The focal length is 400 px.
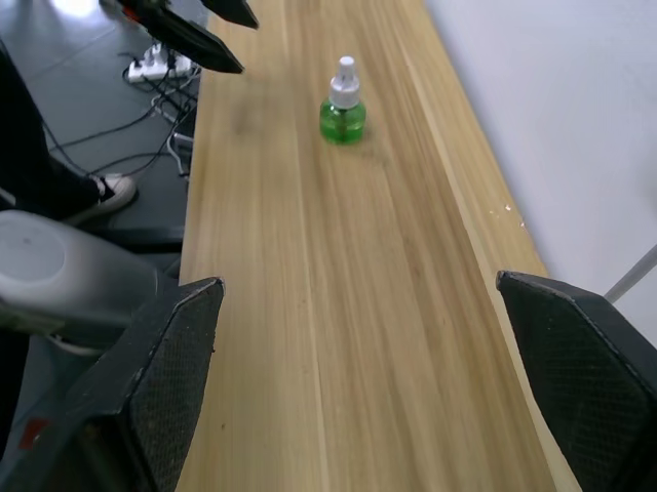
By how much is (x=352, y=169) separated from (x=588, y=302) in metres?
0.313

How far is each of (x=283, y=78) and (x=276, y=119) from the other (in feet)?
0.226

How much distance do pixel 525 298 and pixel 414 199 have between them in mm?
276

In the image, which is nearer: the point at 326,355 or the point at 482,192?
the point at 326,355

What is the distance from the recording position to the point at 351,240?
0.333 m

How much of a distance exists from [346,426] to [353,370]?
0.118 ft

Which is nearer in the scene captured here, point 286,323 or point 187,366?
point 187,366

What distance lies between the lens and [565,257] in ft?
1.059

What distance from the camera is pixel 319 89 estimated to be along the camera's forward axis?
0.438 metres

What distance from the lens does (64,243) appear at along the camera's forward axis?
370 millimetres

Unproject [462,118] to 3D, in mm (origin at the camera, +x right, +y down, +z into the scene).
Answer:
(143, -136, 427)

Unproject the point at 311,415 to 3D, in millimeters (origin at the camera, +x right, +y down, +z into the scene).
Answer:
(-11, 109, 258)

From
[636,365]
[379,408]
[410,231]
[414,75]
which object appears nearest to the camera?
[636,365]

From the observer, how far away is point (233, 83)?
437mm

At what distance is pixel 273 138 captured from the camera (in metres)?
0.393

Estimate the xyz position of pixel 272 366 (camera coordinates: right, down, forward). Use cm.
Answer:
(-3.8, 8.2, 27.3)

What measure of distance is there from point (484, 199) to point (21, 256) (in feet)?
1.350

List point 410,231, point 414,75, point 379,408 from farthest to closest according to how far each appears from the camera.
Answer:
point 414,75 → point 410,231 → point 379,408

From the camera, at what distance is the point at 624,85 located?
265 mm

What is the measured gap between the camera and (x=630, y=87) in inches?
10.26

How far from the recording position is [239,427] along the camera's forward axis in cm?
25.3

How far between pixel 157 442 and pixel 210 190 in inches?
12.27

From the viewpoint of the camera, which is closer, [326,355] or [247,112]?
[326,355]
